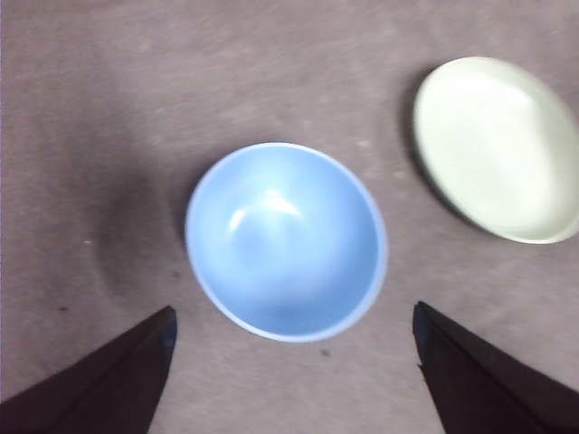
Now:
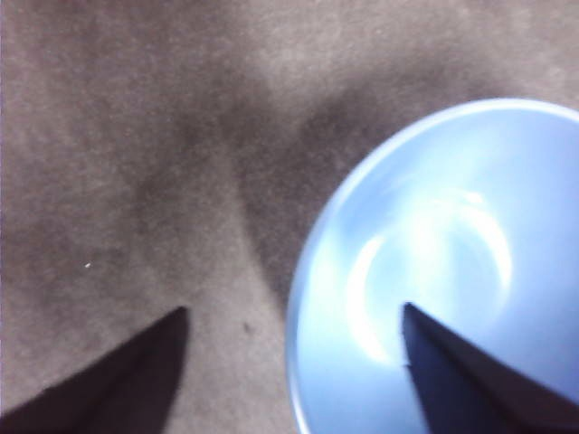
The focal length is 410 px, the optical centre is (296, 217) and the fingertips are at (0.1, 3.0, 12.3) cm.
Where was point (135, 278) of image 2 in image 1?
[113, 248]
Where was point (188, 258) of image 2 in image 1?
[141, 237]
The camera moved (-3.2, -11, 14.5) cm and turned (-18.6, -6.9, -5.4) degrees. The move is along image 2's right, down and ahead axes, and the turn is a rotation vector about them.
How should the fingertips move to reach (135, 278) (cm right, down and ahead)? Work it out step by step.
Match in image 1: (113, 248)
Lens distortion: small
Without the rotation = (113, 248) rotated by (18.6, 6.9, 5.4) degrees = (169, 99)
Shift in y = 99 - 278 = -179 px
Pixels from centre = 99 - 217 = -118 px
Depth = (focal length * move down - pixels from centre * move ahead) / shift = (410 * (-11) - (-118) * 14.5) / (-179) = (-4510 - (-1711)) / (-179) = -2799 / (-179) = 15.6 cm
Right of the camera = (x - centre x) * depth / focal length = (135 - 296) * 15.6 / 410 = -6.1 cm
Down from the camera = (y - centre y) * depth / focal length = (278 - 217) * 15.6 / 410 = 2.3 cm
Offset = (right, down, depth) - fingertips = (-6.1, 2.3, 15.6) - (0.1, 3.0, 12.3) = (-6.2, -0.7, 3.3) cm
Between the fingers? no
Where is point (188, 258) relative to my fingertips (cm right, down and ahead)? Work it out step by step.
Match in image 1: (141, 237)
Lens distortion: small
Without the rotation = (141, 237) rotated by (18.6, 6.9, 5.4) degrees = (195, 90)
Shift in y = 90 - 258 = -168 px
Pixels from centre = 90 - 217 = -127 px
Depth = (focal length * move down - pixels from centre * move ahead) / shift = (410 * (-11) - (-127) * 14.5) / (-168) = (-4510 - (-1841.5)) / (-168) = -2668.5 / (-168) = 15.9 cm
Right of the camera = (x - centre x) * depth / focal length = (188 - 296) * 15.9 / 410 = -4.2 cm
Down from the camera = (y - centre y) * depth / focal length = (258 - 217) * 15.9 / 410 = 1.6 cm
Offset = (right, down, depth) - fingertips = (-4.2, 1.6, 15.9) - (0.1, 3.0, 12.3) = (-4.3, -1.4, 3.6) cm
Between the fingers? no
